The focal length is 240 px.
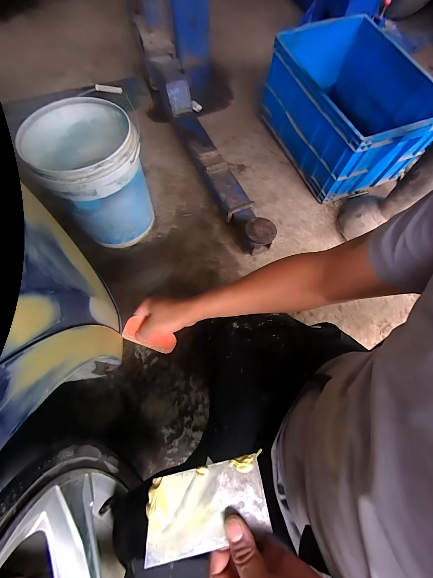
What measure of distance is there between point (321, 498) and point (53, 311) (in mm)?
331

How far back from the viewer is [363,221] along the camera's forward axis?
0.896m

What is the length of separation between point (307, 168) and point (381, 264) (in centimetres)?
85.6

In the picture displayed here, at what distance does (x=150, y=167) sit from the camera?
41.50 inches

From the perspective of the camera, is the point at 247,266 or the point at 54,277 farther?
the point at 247,266

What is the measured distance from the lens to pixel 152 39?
3.355ft

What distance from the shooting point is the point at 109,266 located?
79.5 centimetres

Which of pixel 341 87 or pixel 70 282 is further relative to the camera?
pixel 341 87

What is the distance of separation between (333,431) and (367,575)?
104 mm

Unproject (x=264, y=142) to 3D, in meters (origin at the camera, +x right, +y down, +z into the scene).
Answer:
(0.220, -0.674, 1.117)

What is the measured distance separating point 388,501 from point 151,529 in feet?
0.726

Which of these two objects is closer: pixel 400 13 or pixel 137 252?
pixel 137 252

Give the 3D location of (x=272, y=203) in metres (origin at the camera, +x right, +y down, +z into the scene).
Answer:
(0.227, -0.347, 0.984)

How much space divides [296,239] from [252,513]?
83.5cm

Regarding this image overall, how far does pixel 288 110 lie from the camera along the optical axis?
93.7 cm

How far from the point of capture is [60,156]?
0.801 meters

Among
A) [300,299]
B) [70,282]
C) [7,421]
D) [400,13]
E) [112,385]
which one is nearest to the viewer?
[7,421]

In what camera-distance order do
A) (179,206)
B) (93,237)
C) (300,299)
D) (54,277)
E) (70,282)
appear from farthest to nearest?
(179,206) > (93,237) > (300,299) > (70,282) > (54,277)

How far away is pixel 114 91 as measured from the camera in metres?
0.695

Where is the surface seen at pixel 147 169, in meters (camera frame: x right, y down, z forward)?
(-0.301, -0.520, 1.051)

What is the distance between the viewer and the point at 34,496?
1.018 ft

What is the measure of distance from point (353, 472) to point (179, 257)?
776 mm

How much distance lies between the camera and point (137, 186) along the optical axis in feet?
2.451
